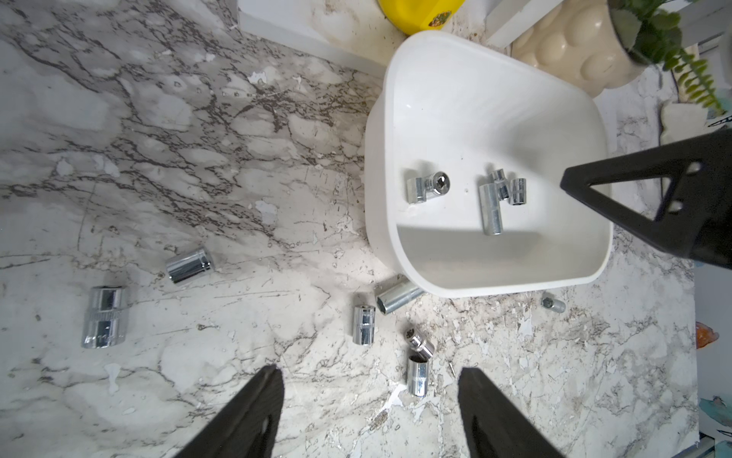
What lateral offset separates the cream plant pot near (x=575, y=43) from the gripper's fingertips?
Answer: Measured sideways from the fingers, the position of the cream plant pot near (x=575, y=43) is 176 mm right.
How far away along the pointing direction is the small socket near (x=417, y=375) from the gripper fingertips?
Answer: In the pointing direction, the distance still to close between the jaws and the small socket near (x=417, y=375) is 78 mm.
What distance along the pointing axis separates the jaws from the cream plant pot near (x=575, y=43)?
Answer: Looking down the gripper's axis, the fingertips are behind the cream plant pot near (x=575, y=43) by 201 mm.
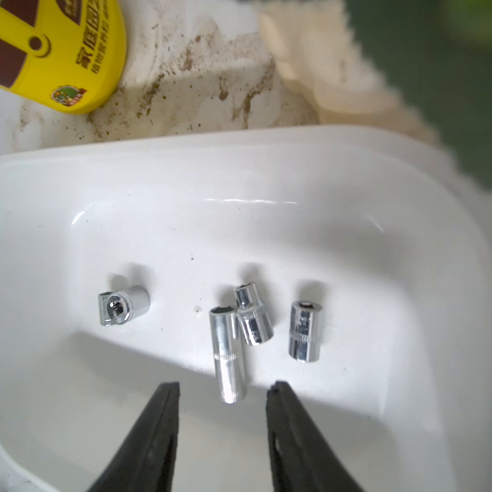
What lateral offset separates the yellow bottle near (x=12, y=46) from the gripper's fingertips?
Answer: Measured sideways from the fingers, the position of the yellow bottle near (x=12, y=46) is 86 mm left.
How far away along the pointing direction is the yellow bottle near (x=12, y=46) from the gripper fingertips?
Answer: In the pointing direction, the distance still to close between the jaws and the yellow bottle near (x=12, y=46) is 74 mm.
